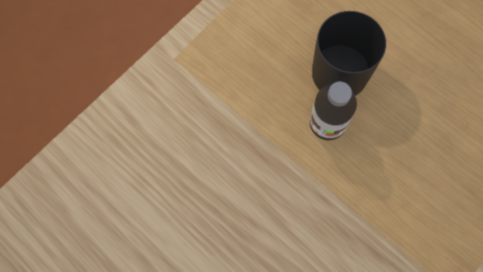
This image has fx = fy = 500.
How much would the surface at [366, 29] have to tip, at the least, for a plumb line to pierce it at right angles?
About 89 degrees

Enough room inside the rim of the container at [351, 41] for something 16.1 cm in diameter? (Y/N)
N

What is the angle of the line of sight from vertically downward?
About 16 degrees

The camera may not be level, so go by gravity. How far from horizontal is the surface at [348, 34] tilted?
About 88 degrees

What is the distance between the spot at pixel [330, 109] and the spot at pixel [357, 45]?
About 17.4 cm

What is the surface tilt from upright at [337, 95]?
About 89 degrees

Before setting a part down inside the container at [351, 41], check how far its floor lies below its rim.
About 10.5 cm

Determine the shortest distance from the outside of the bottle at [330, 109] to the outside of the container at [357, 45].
About 1.0 cm

